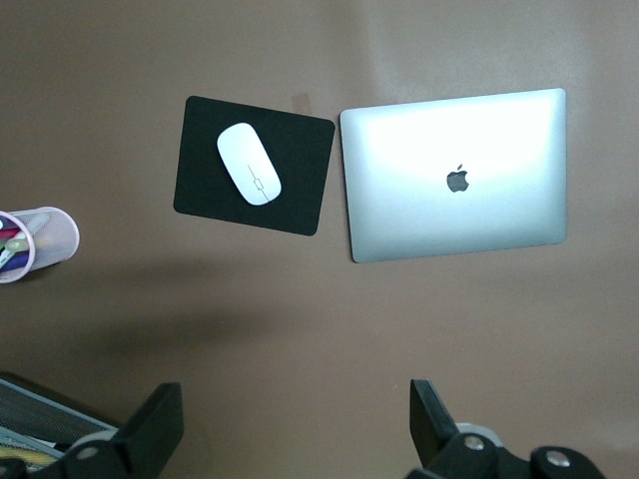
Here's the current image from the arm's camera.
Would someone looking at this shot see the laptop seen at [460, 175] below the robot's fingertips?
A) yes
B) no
B
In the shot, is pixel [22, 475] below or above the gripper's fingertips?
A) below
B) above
A
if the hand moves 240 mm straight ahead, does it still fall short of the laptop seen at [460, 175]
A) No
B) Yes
B
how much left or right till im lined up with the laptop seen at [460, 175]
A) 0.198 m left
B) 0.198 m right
B
